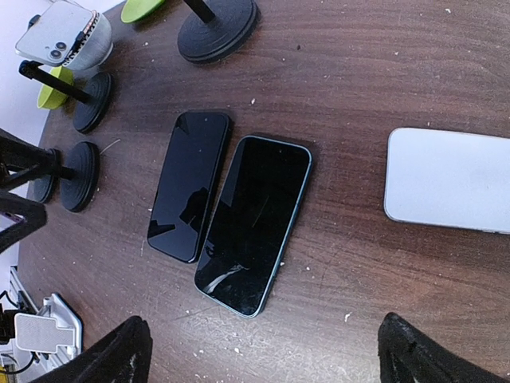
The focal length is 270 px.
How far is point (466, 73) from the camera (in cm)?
16.9
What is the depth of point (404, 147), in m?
0.179
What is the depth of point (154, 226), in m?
0.266
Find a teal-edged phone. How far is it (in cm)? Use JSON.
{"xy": [255, 223], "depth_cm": 21.8}
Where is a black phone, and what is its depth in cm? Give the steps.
Location: (190, 184)
Edges: (170, 256), (205, 111)
Span in the image = sqrt((205 - 170)^2 + (256 - 111)^2) = 149 px
True span ≈ 14.8 cm
Distance from the camera = focal length * true span / span in the image = 270 * 14.8 / 149 = 26.8 cm
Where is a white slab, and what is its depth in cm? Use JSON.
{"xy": [450, 180], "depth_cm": 16.0}
